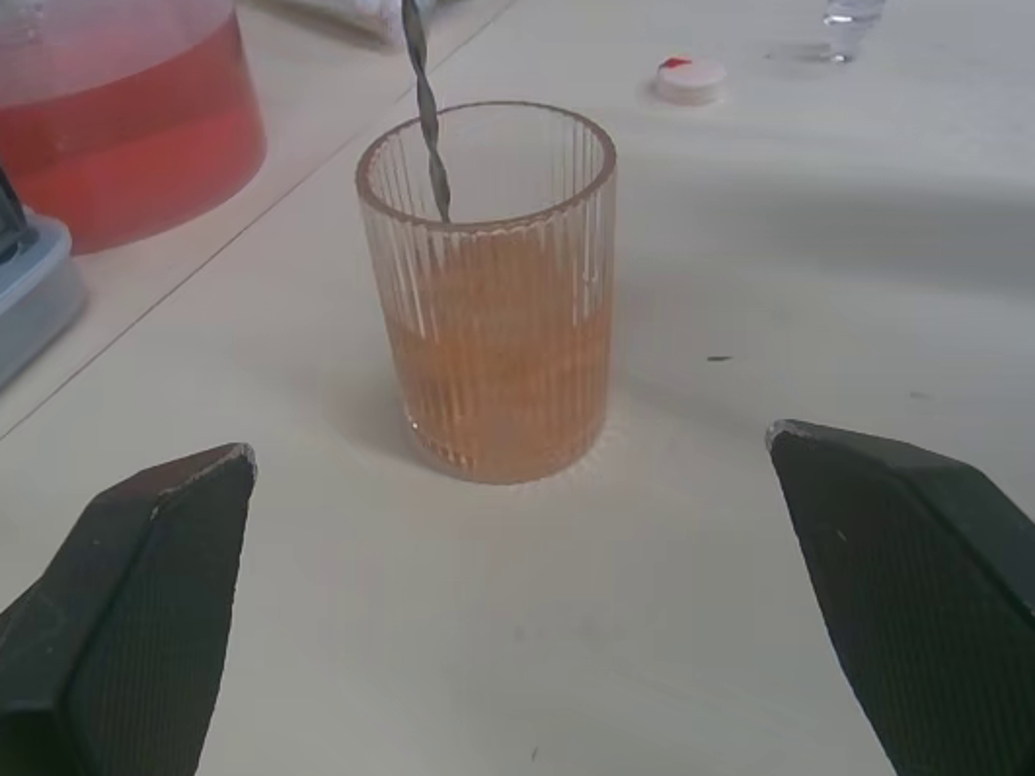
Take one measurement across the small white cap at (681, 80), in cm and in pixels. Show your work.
Actual span ≈ 3.3 cm
Opposite edges: (654, 76), (717, 86)
Apparent span = √((717 − 654)² + (86 − 76)²) = 64 px
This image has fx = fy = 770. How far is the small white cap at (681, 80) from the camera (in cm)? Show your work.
Distance from the camera = focal length × actual span ÷ apparent span = 770 × 3.3 ÷ 64 = 39.7 cm
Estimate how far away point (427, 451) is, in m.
0.252
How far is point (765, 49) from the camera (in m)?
0.433
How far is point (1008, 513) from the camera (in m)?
0.068
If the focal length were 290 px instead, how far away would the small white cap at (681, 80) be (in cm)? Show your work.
Distance from the camera = focal length × actual span ÷ apparent span = 290 × 3.3 ÷ 64 = 15.0 cm
